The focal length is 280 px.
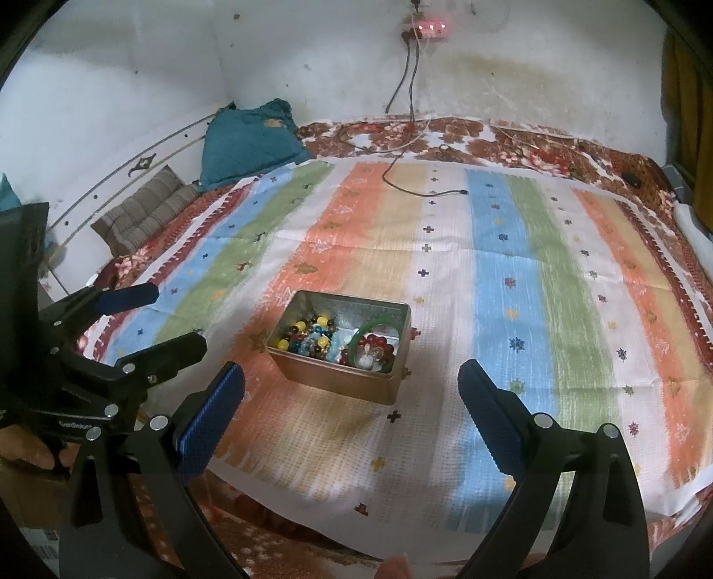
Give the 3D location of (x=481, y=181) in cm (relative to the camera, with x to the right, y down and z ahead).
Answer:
(32.2, -28.0, 60.6)

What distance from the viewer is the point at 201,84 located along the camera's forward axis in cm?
84.7

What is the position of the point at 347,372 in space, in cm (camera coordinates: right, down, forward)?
(-0.8, 7.5, 24.8)

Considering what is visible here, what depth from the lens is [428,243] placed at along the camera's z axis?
45.6 centimetres

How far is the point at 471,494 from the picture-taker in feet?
0.615

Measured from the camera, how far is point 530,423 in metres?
0.065

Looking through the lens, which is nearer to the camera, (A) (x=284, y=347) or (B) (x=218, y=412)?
(B) (x=218, y=412)

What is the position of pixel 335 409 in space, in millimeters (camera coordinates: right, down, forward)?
(-22, 130, 282)

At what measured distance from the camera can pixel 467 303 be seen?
14.10 inches

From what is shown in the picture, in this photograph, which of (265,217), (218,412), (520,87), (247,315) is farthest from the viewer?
(520,87)

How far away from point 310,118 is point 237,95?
0.429 meters

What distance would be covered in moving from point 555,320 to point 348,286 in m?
0.314

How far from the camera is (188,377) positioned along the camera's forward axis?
315mm

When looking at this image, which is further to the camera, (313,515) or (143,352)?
(313,515)

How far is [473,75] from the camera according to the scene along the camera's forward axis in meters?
0.703

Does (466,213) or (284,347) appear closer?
(284,347)

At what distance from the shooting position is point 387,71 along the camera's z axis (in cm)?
80.3

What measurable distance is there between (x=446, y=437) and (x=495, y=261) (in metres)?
0.288

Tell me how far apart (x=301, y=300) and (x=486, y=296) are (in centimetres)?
25.5

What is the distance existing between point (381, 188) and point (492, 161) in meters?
0.393

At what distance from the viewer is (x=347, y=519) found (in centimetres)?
18.2

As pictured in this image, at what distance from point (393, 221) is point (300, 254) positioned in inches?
7.56

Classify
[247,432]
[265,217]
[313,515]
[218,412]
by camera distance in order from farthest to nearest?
[265,217] → [247,432] → [313,515] → [218,412]
